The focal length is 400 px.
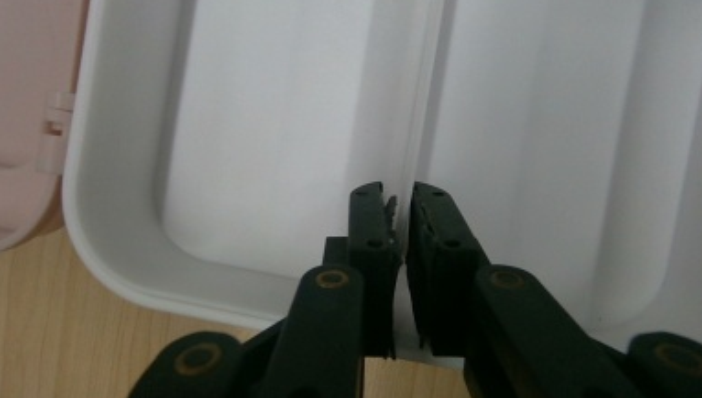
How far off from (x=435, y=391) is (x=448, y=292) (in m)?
0.167

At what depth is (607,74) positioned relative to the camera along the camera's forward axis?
15.8 cm

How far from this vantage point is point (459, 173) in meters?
0.160

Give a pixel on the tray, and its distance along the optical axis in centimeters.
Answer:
(13, 112), 13.6 centimeters

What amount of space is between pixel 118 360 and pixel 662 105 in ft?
0.990

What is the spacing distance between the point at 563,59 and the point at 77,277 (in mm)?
276

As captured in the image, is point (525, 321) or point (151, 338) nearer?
point (525, 321)

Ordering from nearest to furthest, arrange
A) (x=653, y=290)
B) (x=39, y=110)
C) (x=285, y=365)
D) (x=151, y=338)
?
1. (x=285, y=365)
2. (x=39, y=110)
3. (x=653, y=290)
4. (x=151, y=338)

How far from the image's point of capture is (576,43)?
158 mm

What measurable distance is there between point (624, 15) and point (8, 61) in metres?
0.231

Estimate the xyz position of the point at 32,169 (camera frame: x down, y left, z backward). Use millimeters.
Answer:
(-9, 98, -123)

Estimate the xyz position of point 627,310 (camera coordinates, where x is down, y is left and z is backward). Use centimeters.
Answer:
(4.5, -11.2, -15.8)

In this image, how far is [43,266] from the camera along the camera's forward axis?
234 millimetres

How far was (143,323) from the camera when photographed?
9.05 inches

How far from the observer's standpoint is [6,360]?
0.237 meters

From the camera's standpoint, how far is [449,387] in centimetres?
21.8

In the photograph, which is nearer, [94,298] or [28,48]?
[28,48]

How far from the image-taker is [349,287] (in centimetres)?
7.1
